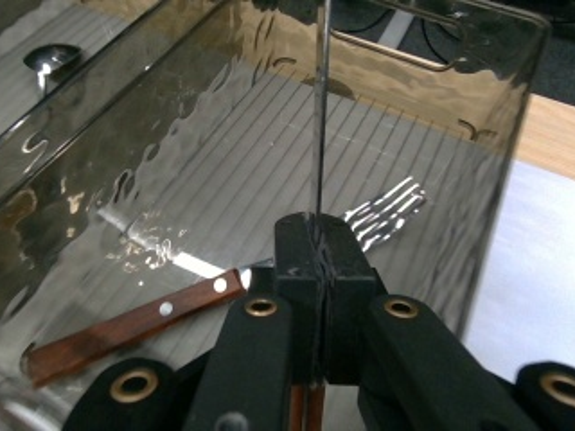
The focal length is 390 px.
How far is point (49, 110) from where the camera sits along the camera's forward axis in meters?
0.16

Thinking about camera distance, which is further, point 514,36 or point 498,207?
point 514,36

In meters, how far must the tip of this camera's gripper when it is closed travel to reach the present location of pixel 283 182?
0.12

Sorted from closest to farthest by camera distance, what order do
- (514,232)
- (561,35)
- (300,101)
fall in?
(514,232)
(300,101)
(561,35)

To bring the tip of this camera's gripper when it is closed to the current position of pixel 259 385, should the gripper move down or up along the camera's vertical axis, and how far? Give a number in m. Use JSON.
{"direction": "down", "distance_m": 0.017}

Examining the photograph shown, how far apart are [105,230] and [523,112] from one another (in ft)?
0.65

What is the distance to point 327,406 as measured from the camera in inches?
6.53

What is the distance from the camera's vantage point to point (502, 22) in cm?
20.7

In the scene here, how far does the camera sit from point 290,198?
0.741ft

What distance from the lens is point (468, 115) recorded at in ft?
0.82

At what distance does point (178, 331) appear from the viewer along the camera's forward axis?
182 millimetres

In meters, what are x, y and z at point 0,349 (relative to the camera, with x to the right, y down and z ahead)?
(-0.134, 0.063, 0.175)

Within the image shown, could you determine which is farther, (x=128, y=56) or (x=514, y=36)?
(x=514, y=36)

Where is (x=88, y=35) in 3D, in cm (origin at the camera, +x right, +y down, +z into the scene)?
(-15.3, -13.9, 29.2)

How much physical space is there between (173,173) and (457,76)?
17.9 cm

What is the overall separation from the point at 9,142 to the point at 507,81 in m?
0.25

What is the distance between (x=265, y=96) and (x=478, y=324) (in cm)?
18.9

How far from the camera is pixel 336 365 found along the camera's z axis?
8.0 cm

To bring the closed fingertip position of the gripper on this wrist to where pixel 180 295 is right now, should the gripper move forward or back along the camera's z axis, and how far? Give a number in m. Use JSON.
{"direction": "forward", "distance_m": 0.067}

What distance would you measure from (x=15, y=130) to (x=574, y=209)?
11.19 inches

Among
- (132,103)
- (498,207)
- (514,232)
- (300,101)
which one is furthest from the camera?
(300,101)

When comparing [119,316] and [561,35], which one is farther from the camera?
[561,35]

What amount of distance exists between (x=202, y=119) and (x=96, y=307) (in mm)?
119

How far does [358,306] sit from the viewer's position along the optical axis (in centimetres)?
7.9

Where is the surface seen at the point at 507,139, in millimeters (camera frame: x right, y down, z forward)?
(89, -31, 161)

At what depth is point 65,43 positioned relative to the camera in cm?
28.8

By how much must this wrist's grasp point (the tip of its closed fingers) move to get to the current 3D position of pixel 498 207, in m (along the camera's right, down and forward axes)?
(0.069, -0.009, 0.025)
